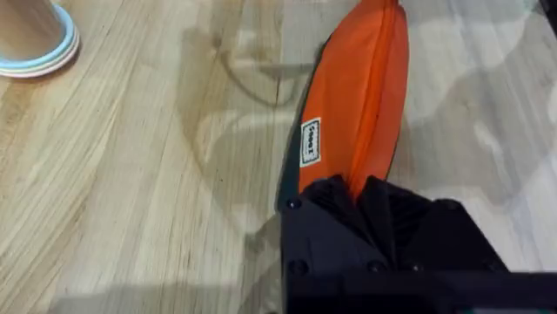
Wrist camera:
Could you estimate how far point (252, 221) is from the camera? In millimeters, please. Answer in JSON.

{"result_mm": 252}

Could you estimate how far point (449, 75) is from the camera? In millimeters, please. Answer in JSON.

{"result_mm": 365}

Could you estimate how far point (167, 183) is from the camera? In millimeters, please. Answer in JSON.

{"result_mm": 254}

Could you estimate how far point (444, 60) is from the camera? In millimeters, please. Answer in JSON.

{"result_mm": 375}

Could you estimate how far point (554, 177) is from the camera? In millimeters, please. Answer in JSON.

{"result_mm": 325}

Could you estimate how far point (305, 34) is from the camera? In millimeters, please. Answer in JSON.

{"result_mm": 354}

